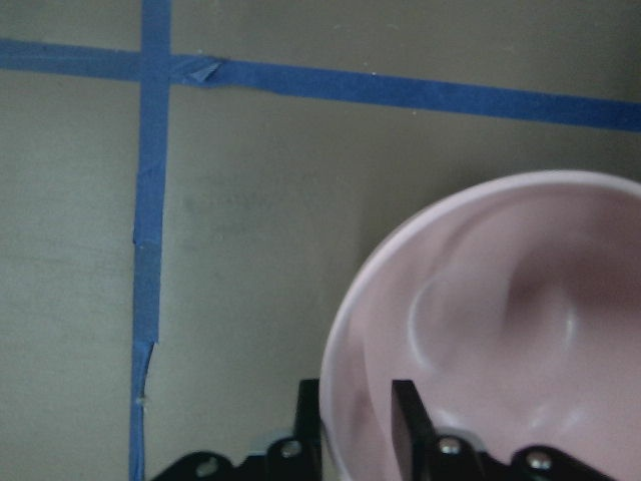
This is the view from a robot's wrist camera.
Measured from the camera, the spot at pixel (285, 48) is 16.1 centimeters away.
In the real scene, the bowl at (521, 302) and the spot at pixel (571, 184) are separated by 4.8 centimeters, point to point.
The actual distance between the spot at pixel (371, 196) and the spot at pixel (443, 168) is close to 2.8 centimeters.
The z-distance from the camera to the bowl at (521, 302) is 16.8 centimeters.
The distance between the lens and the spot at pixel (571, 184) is 14.0 centimeters.
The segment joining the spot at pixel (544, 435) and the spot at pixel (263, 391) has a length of 10.7 centimeters.
